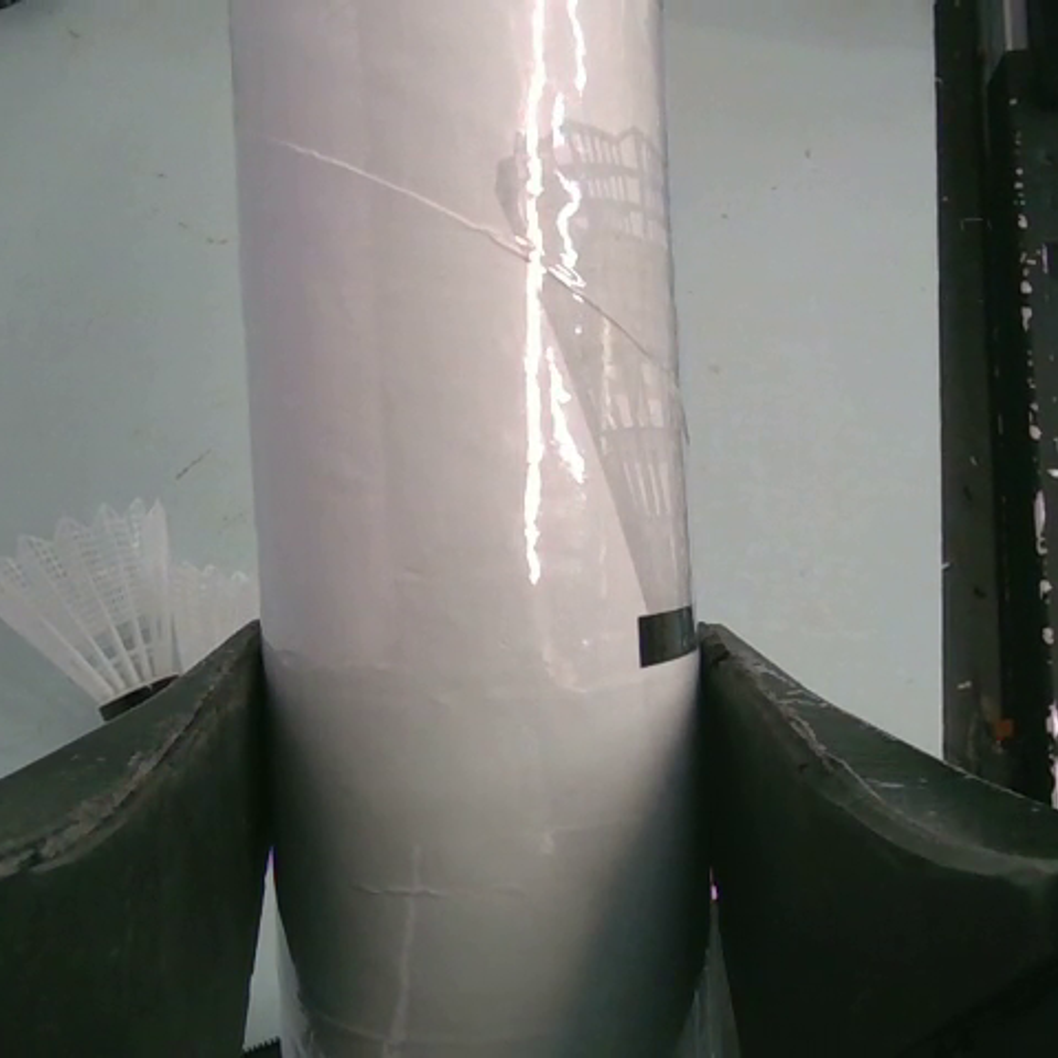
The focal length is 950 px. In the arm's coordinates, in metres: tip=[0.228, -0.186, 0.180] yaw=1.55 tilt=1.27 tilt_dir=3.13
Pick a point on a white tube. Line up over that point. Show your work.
White tube: pixel (468, 435)
Where the gripper would land: (492, 645)
Offset right in the image ≈ -0.001 m
Offset up in the image ≈ 0.009 m
Image right, in the arm's axes = (cos(yaw), sin(yaw)) = (cos(1.55), sin(1.55)) = (0.021, 1.000)
Image up, in the arm's axes = (-sin(yaw), cos(yaw)) = (-1.000, 0.021)
Move = offset right × image right + offset up × image up = -0.001 × (0.021, 1.000) + 0.009 × (-1.000, 0.021) = (-0.009, -0.001) m
Goal = tip + move = (0.228, -0.186) + (-0.009, -0.001) = (0.219, -0.187) m
Length of the move = √((-0.009)² + (-0.001)²) = 0.009 m
Lined up before the move (within 0.02 m)? 0.009 < 0.02, so yes
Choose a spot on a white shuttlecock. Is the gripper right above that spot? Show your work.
White shuttlecock: pixel (124, 616)
Where the gripper would land: (492, 645)
Offset right in the image ≈ -0.120 m
Offset up in the image ≈ 0.049 m
Image right, in the arm's axes = (cos(yaw), sin(yaw)) = (cos(1.55), sin(1.55)) = (0.021, 1.000)
Image up, in the arm's axes = (-sin(yaw), cos(yaw)) = (-1.000, 0.021)
Move = offset right × image right + offset up × image up = -0.120 × (0.021, 1.000) + 0.049 × (-1.000, 0.021) = (-0.052, -0.119) m
Goal = tip + move = (0.228, -0.186) + (-0.052, -0.119) = (0.176, -0.305) m
Length of the move = √((-0.052)² + (-0.119)²) = 0.130 m
Lined up (within 0.02 m)? 0.130 ≥ 0.02, so no
